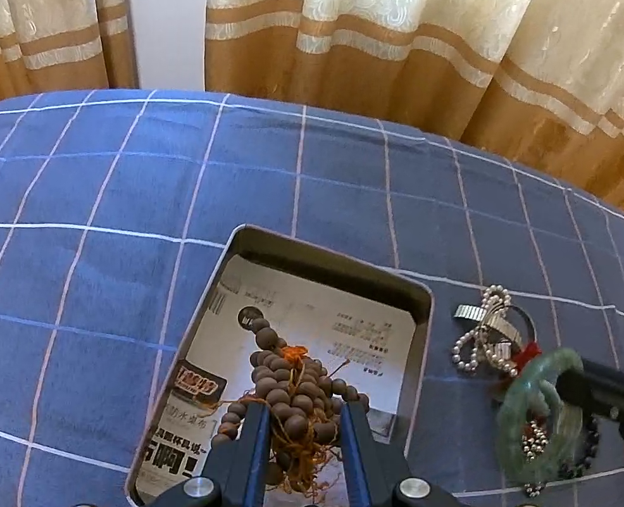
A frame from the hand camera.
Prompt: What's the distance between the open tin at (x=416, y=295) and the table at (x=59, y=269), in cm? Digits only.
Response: 28.7

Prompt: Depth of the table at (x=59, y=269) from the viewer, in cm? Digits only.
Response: 27.4

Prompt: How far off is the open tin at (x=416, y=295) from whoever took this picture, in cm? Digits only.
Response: 27.8

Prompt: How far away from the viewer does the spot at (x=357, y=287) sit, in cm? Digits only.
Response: 29.4

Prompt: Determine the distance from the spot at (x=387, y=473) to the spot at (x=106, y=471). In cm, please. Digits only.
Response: 21.8

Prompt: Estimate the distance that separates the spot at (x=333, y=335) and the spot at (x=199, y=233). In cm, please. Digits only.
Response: 13.8

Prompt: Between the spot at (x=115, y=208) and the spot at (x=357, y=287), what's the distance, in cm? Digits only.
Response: 22.1

